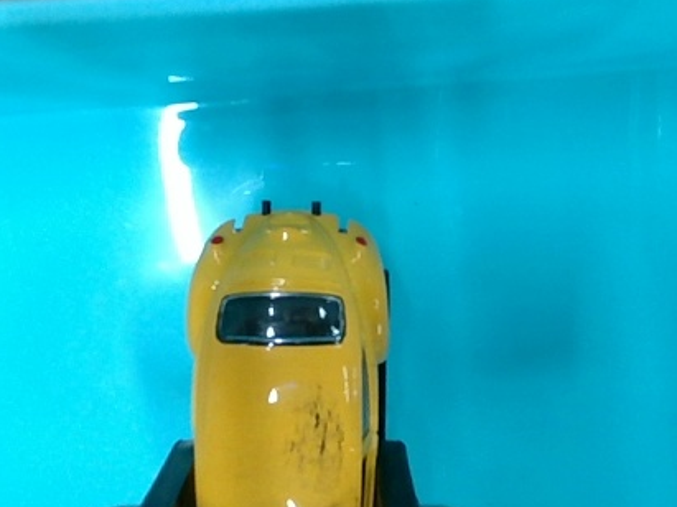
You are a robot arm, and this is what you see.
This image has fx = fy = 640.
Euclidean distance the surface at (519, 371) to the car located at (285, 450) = 9.3 cm
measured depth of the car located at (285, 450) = 13.3 cm
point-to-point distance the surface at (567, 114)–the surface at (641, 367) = 8.2 cm
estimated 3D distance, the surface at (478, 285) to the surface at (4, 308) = 14.0 cm
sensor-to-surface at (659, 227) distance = 19.1 cm
